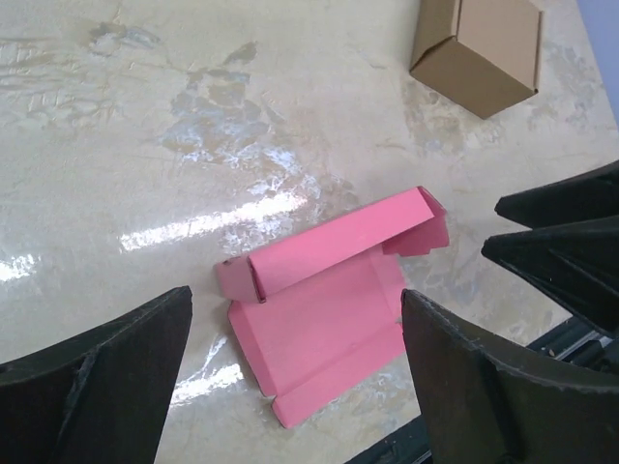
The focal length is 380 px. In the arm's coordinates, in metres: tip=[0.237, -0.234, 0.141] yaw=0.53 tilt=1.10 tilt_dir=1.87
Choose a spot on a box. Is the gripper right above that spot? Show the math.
Box: pixel (476, 52)
Going straight down, the gripper lands at: (256, 301)
Offset right in the picture ≈ 0.198 m
Offset up in the picture ≈ 0.220 m
Picture right, in the arm's axes = (cos(yaw), sin(yaw)) = (cos(0.53), sin(0.53)) = (0.863, 0.506)
Picture up, in the arm's axes = (-sin(yaw), cos(yaw)) = (-0.506, 0.863)
Move = offset right × picture right + offset up × picture up = 0.198 × (0.863, 0.506) + 0.220 × (-0.506, 0.863) = (0.060, 0.290) m
Target = tip + move = (0.237, -0.234) + (0.060, 0.290) = (0.297, 0.056) m
Length of the move = √(0.060² + 0.290²) = 0.296 m
Lined up (within 0.02 m)? 0.296 ≥ 0.02, so no
